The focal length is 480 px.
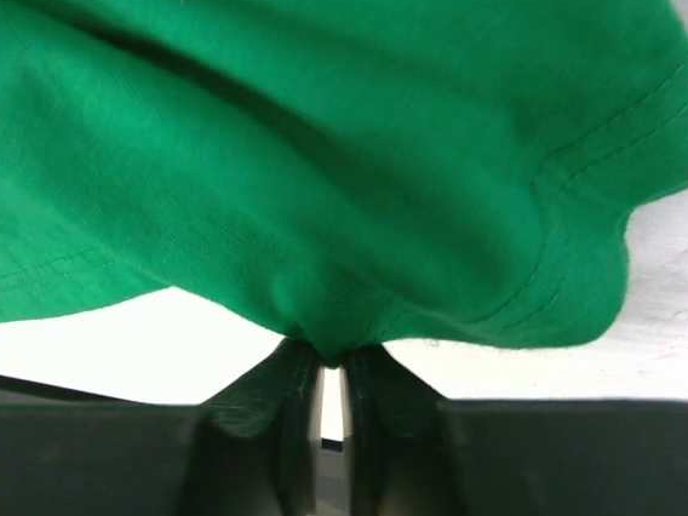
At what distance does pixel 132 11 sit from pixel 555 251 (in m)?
0.087

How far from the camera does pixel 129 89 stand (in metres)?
0.083

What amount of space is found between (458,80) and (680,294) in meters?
0.082

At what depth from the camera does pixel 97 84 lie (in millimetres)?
83

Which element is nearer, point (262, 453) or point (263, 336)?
point (262, 453)

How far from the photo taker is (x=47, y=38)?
0.271 ft

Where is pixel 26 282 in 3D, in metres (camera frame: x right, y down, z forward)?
(-0.105, 0.008, 0.154)

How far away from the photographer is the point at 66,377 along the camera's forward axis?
0.228 metres

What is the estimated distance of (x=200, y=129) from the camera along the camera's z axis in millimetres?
84

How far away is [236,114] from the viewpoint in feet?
0.282

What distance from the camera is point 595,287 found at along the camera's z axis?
9.7 cm

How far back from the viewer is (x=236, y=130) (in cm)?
8.6

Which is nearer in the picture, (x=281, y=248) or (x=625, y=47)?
(x=625, y=47)

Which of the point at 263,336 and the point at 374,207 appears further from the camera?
the point at 263,336

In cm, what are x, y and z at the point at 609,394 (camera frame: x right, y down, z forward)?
(8.3, 4.3, 15.0)

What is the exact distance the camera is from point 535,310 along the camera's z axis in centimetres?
9.8

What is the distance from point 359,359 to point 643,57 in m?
0.074

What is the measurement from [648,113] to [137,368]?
0.201 metres

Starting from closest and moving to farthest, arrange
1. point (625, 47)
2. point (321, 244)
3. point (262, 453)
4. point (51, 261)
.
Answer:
point (262, 453) < point (625, 47) < point (321, 244) < point (51, 261)

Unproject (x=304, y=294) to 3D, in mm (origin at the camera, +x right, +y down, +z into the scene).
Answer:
(-9, 8, 108)

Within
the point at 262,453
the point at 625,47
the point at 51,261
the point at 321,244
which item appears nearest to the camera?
the point at 262,453

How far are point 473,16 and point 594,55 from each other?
0.019 meters

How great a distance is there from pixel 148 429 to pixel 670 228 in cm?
11.0
